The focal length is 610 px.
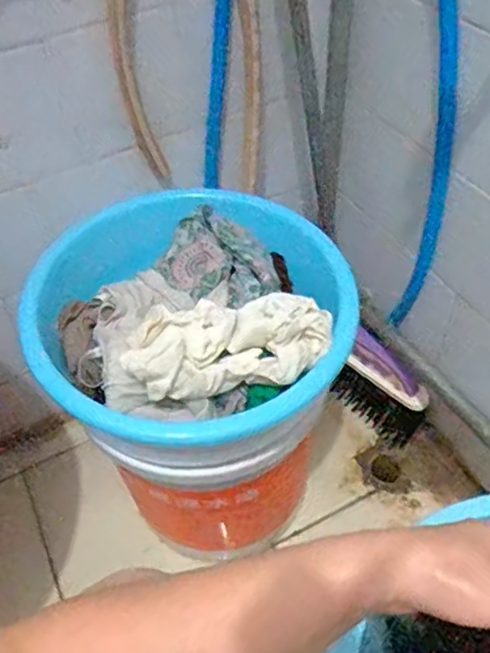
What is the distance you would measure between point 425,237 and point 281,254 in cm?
20.2

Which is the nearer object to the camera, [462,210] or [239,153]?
[462,210]

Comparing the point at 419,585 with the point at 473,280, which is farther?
the point at 473,280

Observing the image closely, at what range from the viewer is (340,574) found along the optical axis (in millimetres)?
317

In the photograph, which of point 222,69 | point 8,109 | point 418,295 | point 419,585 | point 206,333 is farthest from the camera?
point 418,295

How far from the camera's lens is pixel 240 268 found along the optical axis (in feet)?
2.106

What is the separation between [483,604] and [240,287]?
15.16 inches

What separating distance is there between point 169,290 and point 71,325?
110 millimetres

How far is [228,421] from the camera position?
544mm

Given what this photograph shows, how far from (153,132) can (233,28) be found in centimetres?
15.2

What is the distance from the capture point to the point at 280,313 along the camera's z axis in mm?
572

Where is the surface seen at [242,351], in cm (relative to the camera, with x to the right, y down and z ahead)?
(-0.2, 2.4, 59.0)

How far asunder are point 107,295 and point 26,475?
18.58 inches

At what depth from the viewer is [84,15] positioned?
65.3 cm

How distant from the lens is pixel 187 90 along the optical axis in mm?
753

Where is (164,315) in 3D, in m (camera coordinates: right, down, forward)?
(-0.076, -0.010, 0.570)

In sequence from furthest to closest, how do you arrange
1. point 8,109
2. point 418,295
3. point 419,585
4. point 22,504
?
point 22,504 > point 418,295 > point 8,109 > point 419,585

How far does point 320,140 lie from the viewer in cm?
83.0

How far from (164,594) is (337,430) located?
0.686m

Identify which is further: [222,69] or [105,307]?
[222,69]

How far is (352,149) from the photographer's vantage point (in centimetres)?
85.0

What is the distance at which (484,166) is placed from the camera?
658 mm

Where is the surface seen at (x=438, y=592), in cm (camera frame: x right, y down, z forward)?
(10.2, 14.1, 32.0)
